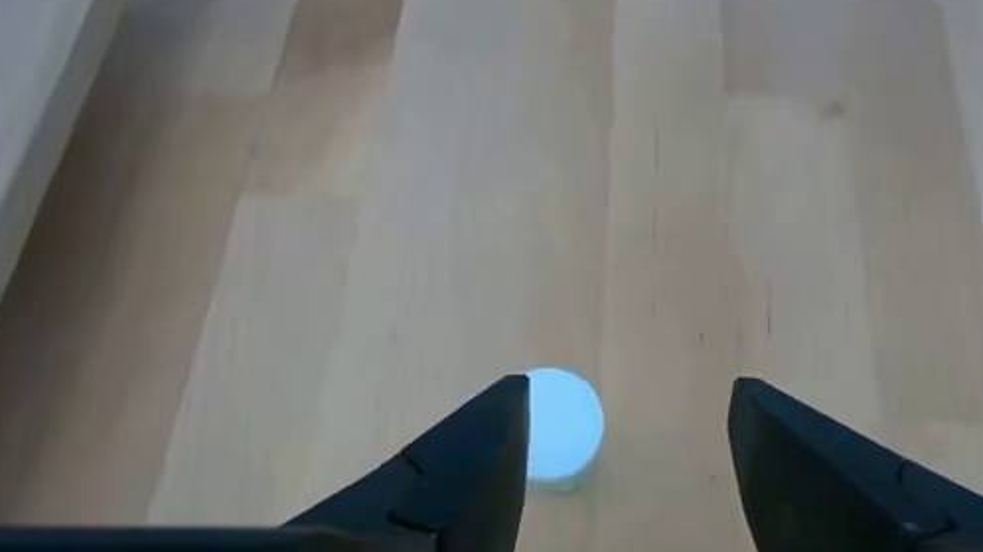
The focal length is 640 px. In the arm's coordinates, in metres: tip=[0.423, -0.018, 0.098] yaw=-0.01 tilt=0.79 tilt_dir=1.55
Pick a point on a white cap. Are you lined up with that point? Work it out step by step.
White cap: pixel (567, 420)
Spot straight below the gripper: (606, 499)
Offset right in the picture ≈ -0.012 m
Offset up in the picture ≈ 0.009 m
Picture right, in the arm's axes = (cos(yaw), sin(yaw)) = (cos(-0.01), sin(-0.01)) = (1.000, -0.010)
Picture up, in the arm's axes = (-sin(yaw), cos(yaw)) = (0.010, 1.000)
Move = offset right · picture right + offset up · picture up = -0.012 · (1.000, -0.010) + 0.009 · (0.010, 1.000) = (-0.012, 0.009) m
Goal = tip + move = (0.423, -0.018) + (-0.012, 0.009) = (0.411, -0.009) m
Distance to move = √((-0.012)² + 0.009²) = 0.015 m
Lined up (within 0.02 m)? 0.015 < 0.02, so yes
